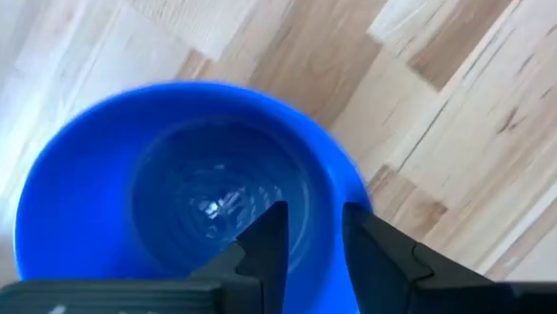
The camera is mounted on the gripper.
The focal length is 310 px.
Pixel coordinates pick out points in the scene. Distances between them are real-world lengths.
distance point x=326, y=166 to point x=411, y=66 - 2 inches
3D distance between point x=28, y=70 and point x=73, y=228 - 3 inches
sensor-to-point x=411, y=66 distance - 5 inches
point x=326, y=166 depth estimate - 5 inches
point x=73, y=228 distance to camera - 5 inches
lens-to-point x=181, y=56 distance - 5 inches
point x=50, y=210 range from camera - 4 inches
